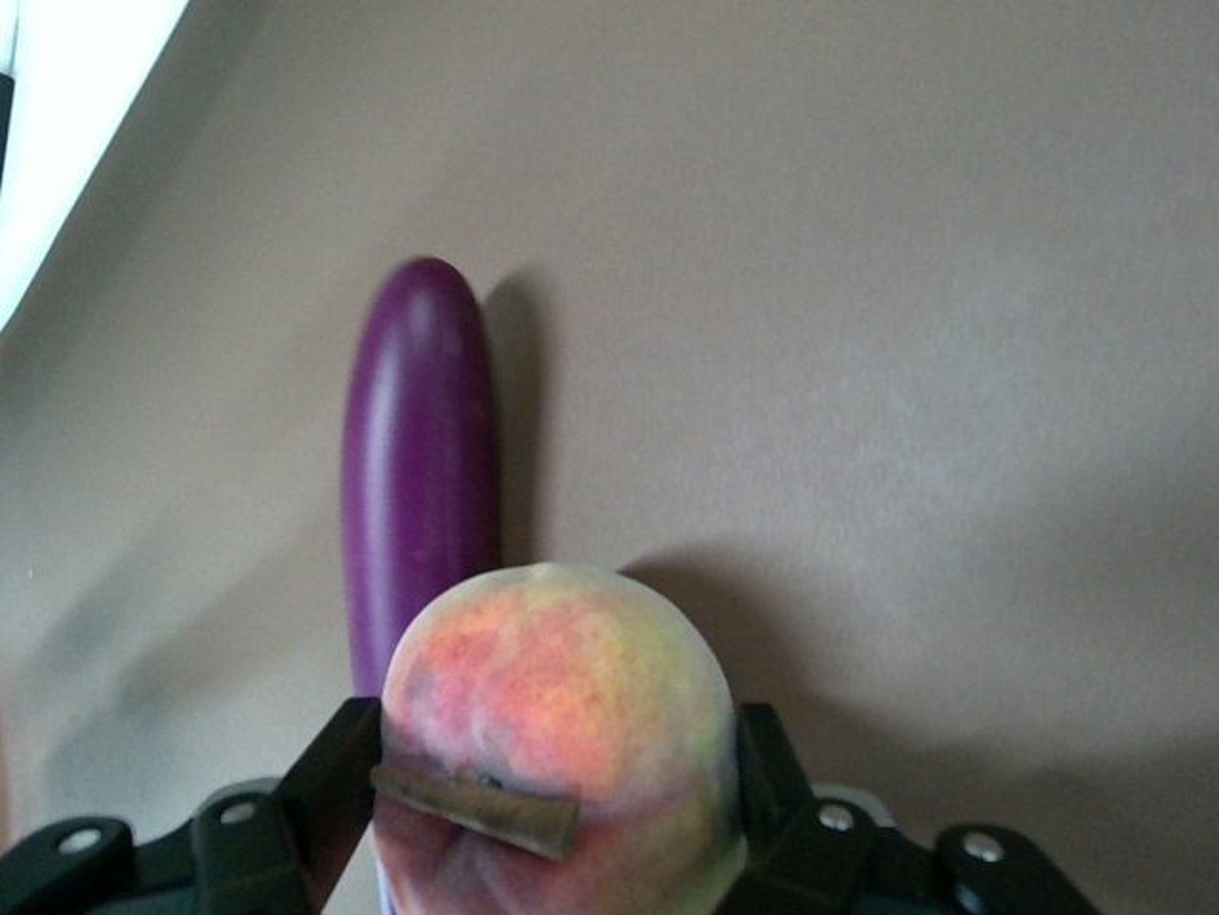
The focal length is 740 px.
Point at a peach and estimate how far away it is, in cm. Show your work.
Pixel: (547, 677)
Edge pixels: (383, 739), (734, 739)
Span in the image = 734 - 383 = 351 px
Real span ≈ 6.7 cm
Depth = focal length × real span / span in the image = 740 × 6.7 / 351 = 14.1 cm
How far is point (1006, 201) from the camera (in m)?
0.148
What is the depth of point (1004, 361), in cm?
14.7
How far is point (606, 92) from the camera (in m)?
0.205
